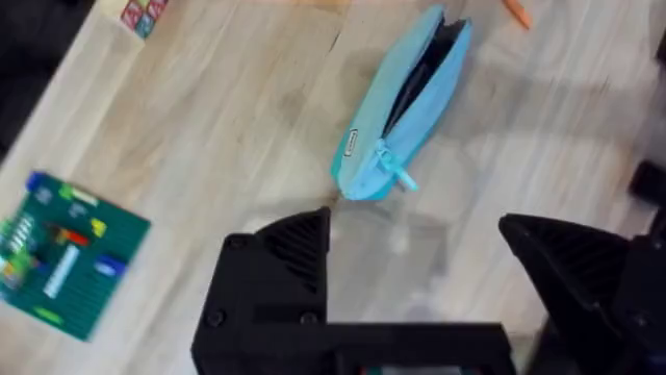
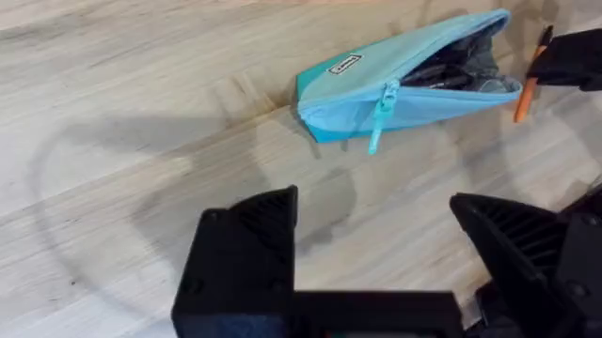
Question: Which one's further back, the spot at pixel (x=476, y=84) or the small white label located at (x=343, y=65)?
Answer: The spot at pixel (x=476, y=84)

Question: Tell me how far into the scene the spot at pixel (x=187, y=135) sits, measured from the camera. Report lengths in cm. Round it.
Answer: 33 cm

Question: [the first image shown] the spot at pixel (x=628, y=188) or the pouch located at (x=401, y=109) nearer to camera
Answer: The pouch located at (x=401, y=109)

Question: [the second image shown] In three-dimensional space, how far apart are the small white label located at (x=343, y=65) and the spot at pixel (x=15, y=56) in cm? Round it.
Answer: 28 cm

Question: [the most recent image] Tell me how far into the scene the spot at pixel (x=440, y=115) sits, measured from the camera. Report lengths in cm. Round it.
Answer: 35 cm

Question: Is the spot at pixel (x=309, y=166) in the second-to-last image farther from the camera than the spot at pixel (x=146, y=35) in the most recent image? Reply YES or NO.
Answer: YES

